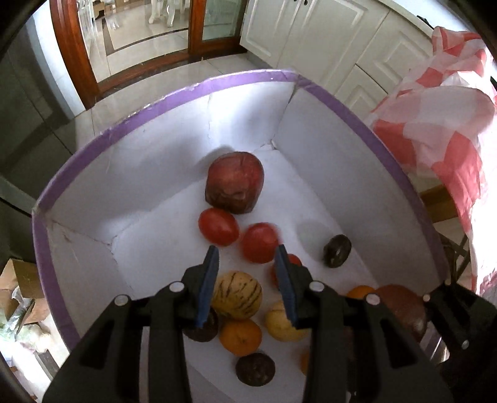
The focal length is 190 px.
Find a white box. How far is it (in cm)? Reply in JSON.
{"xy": [174, 161], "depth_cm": 16.0}
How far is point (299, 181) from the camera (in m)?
0.23
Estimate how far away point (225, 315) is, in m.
0.14
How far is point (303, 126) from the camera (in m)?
0.18
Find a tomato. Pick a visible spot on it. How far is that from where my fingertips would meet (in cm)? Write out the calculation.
Where the fingertips would meet: pixel (247, 254), depth ≈ 13.1 cm
Tomato: pixel (259, 243), depth ≈ 16.4 cm
Forward = object depth − fingertip depth = 16.4 − 13.1 = 3.3 cm
Right of the fingertips ≈ 1.1 cm
Down from the fingertips ≈ -0.1 cm
Distance = √(forward² + right² + down²) = √(3.3² + 1.1² + (-0.1)²) = 3.5 cm
